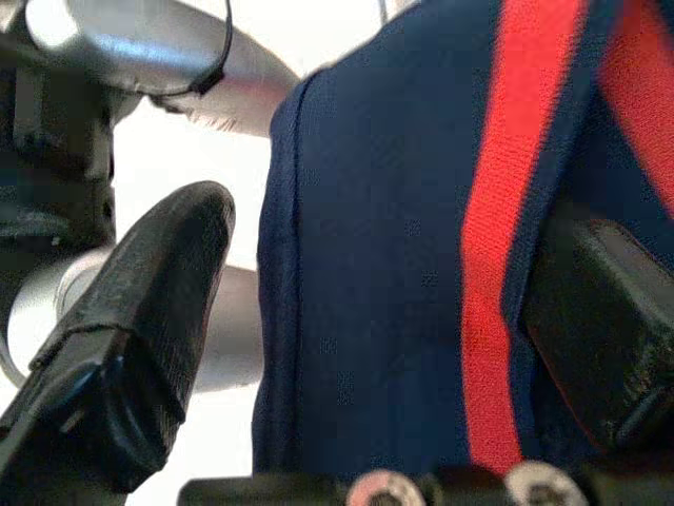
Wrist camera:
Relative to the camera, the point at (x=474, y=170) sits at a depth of 8.6 centimetres.
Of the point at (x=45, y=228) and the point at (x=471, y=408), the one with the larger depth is the point at (x=45, y=228).
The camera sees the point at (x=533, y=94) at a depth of 7.8 centimetres.
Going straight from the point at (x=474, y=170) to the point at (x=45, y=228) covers 29.5 centimetres.
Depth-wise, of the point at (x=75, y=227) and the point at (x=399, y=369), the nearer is the point at (x=399, y=369).
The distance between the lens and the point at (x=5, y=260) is 26.3 centimetres.
